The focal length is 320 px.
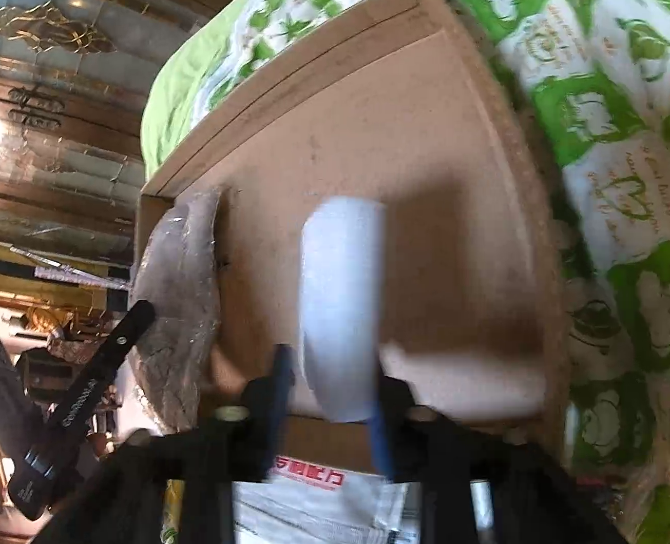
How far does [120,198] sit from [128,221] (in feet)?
0.869

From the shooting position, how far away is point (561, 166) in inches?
4.00

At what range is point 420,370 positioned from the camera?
0.141 metres

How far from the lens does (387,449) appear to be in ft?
0.234

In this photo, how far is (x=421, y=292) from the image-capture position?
5.75 inches

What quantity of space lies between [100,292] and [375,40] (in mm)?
2891

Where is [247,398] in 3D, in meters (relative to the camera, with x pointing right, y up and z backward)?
(-0.026, -0.039, -0.089)

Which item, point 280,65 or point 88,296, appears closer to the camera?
point 280,65

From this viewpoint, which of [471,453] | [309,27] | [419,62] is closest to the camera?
[471,453]

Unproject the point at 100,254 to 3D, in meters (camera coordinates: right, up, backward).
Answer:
(-1.800, 0.137, -1.965)

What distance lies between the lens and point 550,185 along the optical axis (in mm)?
108

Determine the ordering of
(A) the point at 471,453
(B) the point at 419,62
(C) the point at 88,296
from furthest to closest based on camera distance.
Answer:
(C) the point at 88,296 > (B) the point at 419,62 > (A) the point at 471,453

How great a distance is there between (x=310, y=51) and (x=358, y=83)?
3.7cm

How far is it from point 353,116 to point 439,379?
153 millimetres

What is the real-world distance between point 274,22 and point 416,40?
12.7 centimetres

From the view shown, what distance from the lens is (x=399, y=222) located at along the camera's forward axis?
0.157 metres

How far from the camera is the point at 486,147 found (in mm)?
132

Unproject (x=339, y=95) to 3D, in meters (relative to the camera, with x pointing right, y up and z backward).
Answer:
(0.003, 0.114, -0.183)

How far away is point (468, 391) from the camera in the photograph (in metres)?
0.126

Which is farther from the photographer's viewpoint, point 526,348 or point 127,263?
point 127,263

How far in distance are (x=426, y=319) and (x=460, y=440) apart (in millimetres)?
80

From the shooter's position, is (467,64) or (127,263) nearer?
(467,64)

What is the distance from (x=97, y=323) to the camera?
7.992ft
